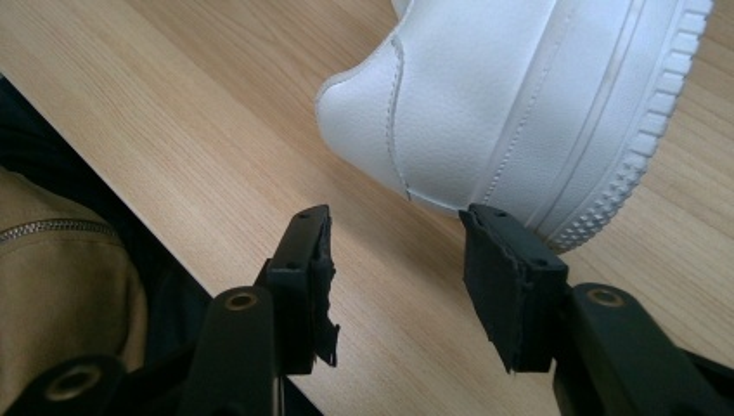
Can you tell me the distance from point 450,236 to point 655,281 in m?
0.09

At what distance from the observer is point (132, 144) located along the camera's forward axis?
20.7cm

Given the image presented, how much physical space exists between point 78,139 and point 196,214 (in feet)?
0.29

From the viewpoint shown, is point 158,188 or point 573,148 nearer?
point 573,148

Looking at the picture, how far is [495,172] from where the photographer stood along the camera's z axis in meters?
0.11

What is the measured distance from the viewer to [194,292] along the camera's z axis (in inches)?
10.38

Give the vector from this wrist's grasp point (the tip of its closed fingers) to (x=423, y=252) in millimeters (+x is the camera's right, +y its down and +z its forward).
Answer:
(18, 14, 63)

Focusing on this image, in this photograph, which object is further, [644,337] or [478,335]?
[478,335]

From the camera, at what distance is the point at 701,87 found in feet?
0.56

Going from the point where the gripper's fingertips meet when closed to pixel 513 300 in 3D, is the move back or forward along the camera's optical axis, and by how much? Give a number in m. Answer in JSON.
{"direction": "back", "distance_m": 0.041}

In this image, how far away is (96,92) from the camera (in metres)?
0.22

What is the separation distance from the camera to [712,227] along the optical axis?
16.1 cm

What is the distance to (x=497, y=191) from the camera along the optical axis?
4.43 inches

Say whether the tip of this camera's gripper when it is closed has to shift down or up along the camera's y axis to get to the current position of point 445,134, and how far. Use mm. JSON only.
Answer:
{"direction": "up", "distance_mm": 29}

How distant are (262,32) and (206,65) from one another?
3.6 centimetres

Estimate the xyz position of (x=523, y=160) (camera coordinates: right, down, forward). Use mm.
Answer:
(44, -13, 105)

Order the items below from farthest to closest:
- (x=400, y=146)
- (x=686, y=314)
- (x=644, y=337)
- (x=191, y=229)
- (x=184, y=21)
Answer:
(x=184, y=21) > (x=191, y=229) > (x=686, y=314) > (x=400, y=146) > (x=644, y=337)

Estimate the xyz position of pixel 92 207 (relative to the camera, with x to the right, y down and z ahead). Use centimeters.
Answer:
(-20.6, -0.1, 28.1)

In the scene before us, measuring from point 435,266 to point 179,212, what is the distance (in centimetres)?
13.4

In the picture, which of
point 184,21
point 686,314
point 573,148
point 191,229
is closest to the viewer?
point 573,148

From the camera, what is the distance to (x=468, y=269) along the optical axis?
3.72 inches

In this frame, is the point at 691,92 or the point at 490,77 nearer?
the point at 490,77

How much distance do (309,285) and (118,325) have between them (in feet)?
0.79

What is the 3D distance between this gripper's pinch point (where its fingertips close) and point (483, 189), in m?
0.03

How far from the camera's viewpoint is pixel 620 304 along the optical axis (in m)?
0.06

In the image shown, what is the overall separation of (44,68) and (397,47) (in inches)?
9.29

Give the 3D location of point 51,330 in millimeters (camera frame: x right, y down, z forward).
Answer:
(-182, 71, 216)
